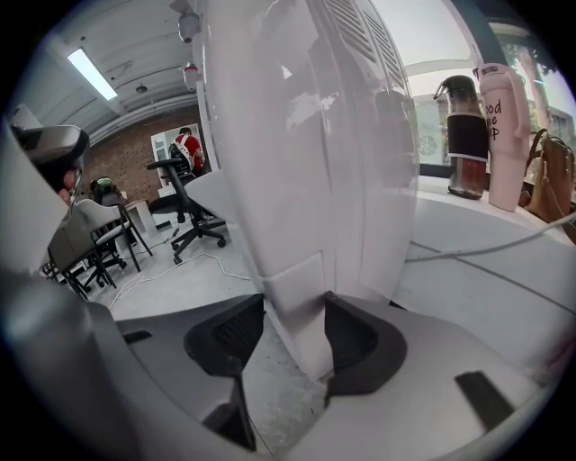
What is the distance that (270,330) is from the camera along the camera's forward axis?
39.6 cm

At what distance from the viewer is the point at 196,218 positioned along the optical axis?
1.08 metres

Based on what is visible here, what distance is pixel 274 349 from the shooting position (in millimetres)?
337

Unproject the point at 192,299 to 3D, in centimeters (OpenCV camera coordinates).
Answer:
(-50.8, 36.2, 56.4)

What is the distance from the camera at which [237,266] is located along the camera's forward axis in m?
0.77

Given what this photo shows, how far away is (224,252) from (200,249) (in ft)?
1.01

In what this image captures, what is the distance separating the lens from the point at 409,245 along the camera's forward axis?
0.733ft

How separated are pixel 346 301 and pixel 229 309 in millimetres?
68

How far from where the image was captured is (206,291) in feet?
2.00

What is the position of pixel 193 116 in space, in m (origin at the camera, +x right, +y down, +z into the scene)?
(-2.014, -2.338, 1.981)

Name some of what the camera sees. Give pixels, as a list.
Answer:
- dark-banded flask [465,136]
- pink tumbler [502,136]
- white ledge [504,235]

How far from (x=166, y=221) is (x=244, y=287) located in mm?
3001

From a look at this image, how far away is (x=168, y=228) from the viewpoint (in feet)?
6.70

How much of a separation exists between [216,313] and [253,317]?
0.099 ft

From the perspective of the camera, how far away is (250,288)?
1.957 ft
